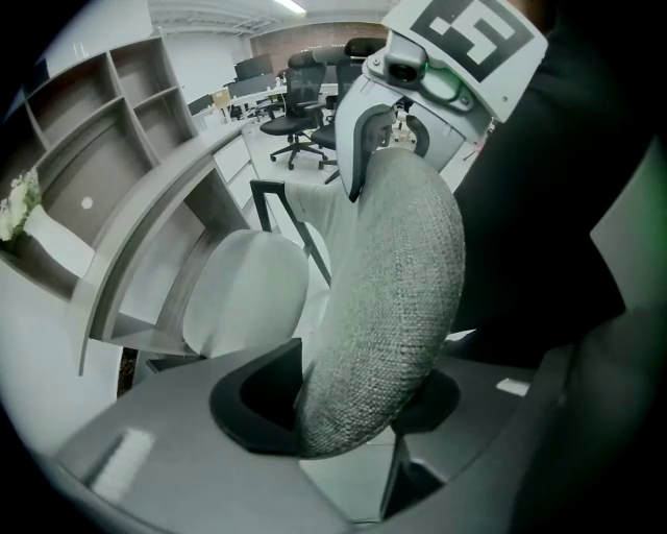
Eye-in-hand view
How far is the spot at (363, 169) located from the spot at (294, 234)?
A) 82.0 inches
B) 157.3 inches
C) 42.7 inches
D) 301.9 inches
C
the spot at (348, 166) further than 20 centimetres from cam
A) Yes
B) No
B
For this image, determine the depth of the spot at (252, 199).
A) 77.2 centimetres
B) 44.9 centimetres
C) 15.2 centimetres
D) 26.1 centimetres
A
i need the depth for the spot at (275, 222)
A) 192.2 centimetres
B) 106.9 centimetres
B
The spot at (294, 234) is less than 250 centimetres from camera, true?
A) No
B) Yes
B
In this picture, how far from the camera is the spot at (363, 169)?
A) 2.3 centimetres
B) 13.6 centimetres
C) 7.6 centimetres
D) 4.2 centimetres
B
